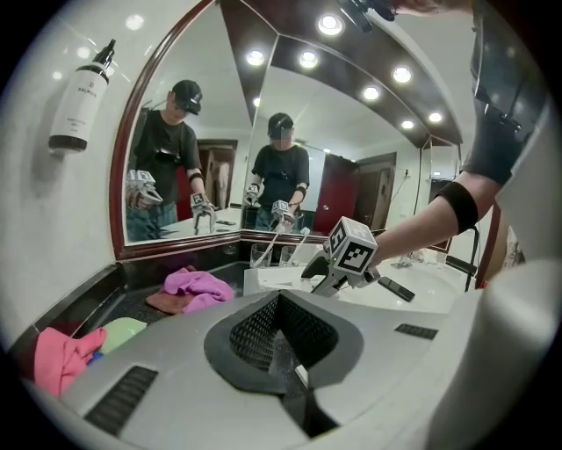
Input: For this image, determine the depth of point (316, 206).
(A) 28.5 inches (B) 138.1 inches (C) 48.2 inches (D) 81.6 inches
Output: (D) 81.6 inches
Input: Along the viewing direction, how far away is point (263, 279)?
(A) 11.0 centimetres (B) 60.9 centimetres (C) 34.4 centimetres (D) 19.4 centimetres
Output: (C) 34.4 centimetres
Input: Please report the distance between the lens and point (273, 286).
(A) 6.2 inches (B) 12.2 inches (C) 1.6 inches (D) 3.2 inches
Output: (B) 12.2 inches
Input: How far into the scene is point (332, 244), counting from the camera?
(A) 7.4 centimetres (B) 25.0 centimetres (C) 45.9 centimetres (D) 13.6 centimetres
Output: (B) 25.0 centimetres
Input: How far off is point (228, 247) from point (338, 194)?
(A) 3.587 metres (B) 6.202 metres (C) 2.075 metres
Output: (C) 2.075 metres
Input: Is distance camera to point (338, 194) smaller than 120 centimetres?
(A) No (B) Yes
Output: (A) No
